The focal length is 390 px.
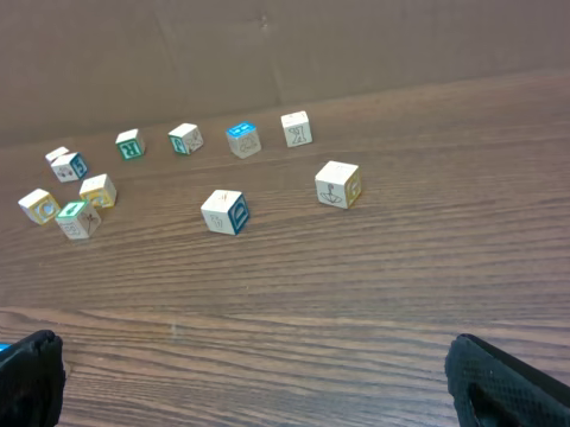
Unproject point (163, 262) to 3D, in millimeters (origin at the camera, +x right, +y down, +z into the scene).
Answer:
(-113, 46, 351)

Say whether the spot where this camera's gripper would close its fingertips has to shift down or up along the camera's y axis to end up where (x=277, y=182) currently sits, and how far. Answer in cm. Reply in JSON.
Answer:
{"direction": "up", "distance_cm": 6.9}

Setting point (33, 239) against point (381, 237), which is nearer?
point (381, 237)

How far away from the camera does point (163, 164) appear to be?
510 millimetres

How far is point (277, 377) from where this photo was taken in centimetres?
24.4

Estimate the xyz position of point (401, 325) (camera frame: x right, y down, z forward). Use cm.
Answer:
(7.6, 7.3, 25.5)

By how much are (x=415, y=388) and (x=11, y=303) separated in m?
0.360

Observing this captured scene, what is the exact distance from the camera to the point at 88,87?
0.629 metres

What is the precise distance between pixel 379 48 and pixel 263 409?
0.457m

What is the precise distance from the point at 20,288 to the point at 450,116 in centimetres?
49.4

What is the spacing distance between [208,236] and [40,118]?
54.3cm

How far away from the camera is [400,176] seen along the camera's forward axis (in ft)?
1.245

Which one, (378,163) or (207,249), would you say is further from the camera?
(378,163)

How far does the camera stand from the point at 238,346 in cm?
26.6

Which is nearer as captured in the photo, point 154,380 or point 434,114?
point 154,380

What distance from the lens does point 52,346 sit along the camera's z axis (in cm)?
8.8

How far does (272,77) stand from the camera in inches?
21.99

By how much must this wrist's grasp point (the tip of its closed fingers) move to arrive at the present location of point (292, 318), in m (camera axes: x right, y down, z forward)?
(0.011, 0.040, 0.181)

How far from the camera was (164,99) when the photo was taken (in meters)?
0.614

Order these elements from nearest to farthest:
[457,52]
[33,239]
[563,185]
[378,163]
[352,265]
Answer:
[352,265], [563,185], [378,163], [33,239], [457,52]

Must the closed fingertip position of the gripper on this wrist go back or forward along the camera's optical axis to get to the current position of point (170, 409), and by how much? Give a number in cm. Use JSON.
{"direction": "forward", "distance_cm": 14.5}

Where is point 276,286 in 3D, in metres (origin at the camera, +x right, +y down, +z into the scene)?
(-0.007, 0.057, 0.302)

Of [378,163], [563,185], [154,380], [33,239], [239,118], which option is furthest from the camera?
[239,118]

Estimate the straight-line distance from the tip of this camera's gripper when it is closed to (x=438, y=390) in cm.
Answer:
16.6

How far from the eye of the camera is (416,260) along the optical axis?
0.295 m

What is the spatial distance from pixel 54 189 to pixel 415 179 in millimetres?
476

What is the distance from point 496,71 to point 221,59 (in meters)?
0.369
